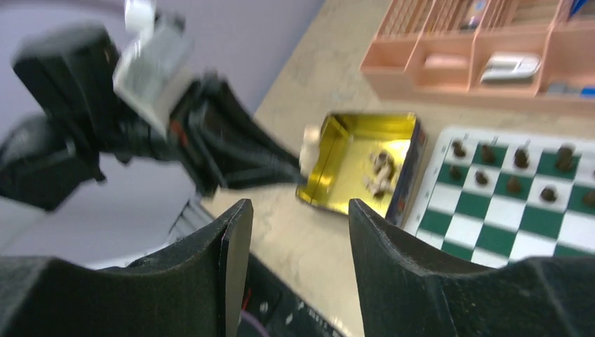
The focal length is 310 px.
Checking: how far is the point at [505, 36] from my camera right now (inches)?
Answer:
~15.2 in
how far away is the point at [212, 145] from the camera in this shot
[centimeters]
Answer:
~25.0 cm
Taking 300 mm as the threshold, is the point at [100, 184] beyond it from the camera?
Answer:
Yes
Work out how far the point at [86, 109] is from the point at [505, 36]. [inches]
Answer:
~18.8 in
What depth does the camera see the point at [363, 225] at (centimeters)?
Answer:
~11.3 cm
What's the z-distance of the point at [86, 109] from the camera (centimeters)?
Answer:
~25.2 cm
